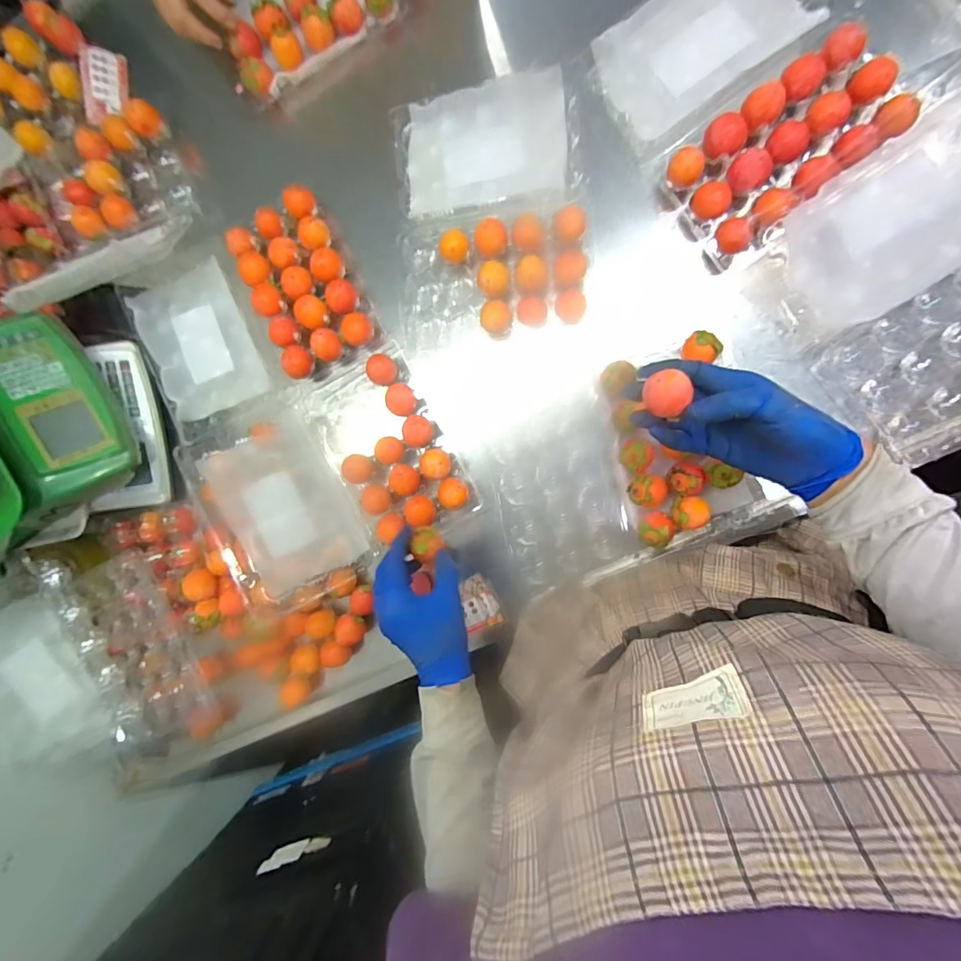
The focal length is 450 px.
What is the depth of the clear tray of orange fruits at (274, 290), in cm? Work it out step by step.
Opposite edges: (151, 363), (352, 270)
Actual span ≈ 29.4 cm
Span in pixels = √((352 - 151)² + (363 - 270)²) = 221 px
Distance from the camera = focal length × actual span / span in pixels = 450 × 29.4 / 221 = 59.9 cm
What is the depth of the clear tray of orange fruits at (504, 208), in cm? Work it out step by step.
Opposite edges: (504, 74), (502, 341)
Actual span ≈ 31.8 cm
Span in pixels = √((504 - 502)² + (341 - 74)²) = 267 px
Distance from the camera = focal length × actual span / span in pixels = 450 × 31.8 / 267 = 53.6 cm
